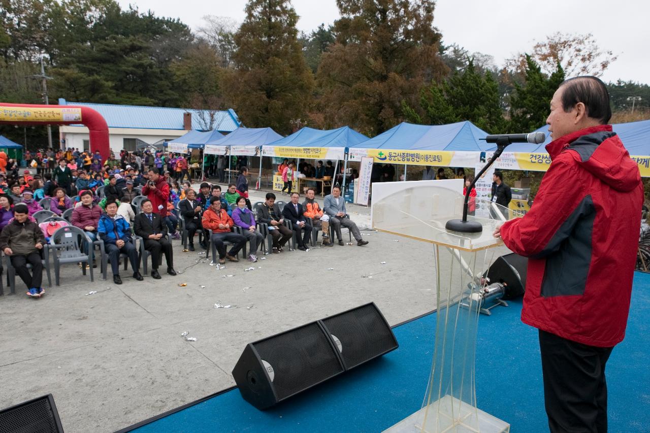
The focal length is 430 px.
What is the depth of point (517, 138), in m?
2.10
